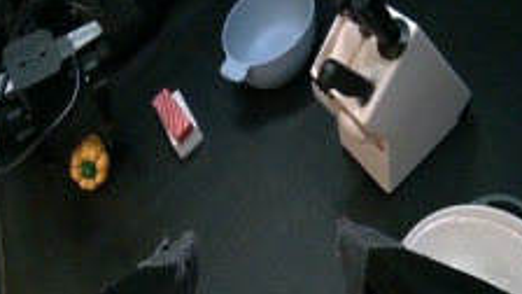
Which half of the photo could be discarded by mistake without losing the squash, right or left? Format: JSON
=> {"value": "right"}
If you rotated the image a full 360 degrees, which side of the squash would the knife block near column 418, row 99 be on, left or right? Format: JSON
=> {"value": "right"}
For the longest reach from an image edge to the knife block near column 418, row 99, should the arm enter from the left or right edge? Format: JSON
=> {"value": "left"}
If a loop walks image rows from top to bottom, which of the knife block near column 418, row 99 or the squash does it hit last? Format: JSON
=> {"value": "the squash"}
